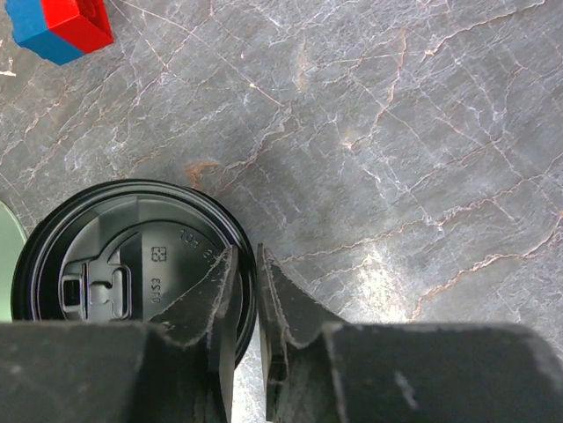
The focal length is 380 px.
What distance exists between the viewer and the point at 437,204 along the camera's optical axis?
0.190 meters

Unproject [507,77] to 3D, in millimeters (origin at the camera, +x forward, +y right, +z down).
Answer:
(187, 106, -63)

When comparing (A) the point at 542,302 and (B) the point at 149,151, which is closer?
(A) the point at 542,302

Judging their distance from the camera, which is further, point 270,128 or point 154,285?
point 270,128

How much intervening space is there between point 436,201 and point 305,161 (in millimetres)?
66

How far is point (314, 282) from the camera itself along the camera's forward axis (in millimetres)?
197

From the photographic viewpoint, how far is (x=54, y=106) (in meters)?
0.217

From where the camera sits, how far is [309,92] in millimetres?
198

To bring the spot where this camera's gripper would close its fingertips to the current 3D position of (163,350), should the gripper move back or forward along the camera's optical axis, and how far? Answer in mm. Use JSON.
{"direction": "back", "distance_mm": 109}

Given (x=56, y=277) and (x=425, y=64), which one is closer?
(x=56, y=277)

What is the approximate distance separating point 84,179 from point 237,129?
9.6cm

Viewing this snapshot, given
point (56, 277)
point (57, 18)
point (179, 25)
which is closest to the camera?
point (56, 277)

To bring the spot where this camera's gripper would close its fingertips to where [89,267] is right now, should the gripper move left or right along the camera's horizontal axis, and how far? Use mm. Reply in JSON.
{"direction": "left", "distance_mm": 67}

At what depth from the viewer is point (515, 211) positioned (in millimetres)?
185

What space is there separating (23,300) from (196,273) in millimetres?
70

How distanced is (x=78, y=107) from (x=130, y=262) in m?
0.116

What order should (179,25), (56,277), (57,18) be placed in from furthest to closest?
1. (179,25)
2. (57,18)
3. (56,277)

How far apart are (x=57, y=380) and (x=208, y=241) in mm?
128

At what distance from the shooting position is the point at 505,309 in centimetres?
18.5

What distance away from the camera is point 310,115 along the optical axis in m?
0.198

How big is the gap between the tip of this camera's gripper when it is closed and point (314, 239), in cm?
5.7

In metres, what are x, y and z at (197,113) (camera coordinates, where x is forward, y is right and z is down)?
(0.205, -0.046, -0.054)

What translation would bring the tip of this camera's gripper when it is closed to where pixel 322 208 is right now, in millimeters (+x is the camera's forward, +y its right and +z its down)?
(48, 34, -19)

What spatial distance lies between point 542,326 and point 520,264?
1.16 inches

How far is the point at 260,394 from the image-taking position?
20.0 cm

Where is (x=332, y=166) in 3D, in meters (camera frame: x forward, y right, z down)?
(0.196, 0.025, -0.023)

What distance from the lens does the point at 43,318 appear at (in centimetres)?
14.7
